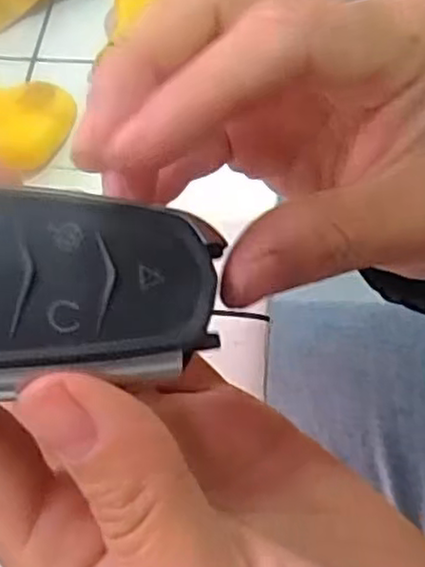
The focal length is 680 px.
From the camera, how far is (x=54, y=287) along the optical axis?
4.77 inches

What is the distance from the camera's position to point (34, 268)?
122 millimetres

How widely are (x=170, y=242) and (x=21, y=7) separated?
0.693 feet

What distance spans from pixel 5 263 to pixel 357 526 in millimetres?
93

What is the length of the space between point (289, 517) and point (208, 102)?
0.088 m

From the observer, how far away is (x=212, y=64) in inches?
4.96

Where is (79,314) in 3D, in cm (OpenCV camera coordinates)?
(-2.4, 0.5, 12.0)

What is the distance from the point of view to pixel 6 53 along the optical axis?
285mm

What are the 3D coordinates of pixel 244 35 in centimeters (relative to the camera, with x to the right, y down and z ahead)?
(0.6, -4.7, 12.8)

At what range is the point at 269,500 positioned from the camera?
0.500ft

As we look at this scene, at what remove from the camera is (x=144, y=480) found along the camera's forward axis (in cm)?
11.1

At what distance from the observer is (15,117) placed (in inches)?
9.67

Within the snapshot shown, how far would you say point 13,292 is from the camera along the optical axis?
0.119 m

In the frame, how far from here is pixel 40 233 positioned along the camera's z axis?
4.94 inches

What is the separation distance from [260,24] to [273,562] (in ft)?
0.315

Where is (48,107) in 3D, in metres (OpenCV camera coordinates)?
(-0.062, -0.067, 0.250)
